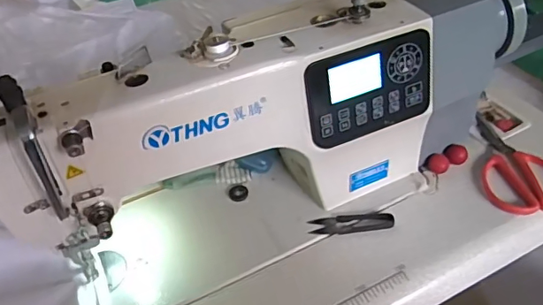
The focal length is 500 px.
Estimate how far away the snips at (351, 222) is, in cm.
58.7
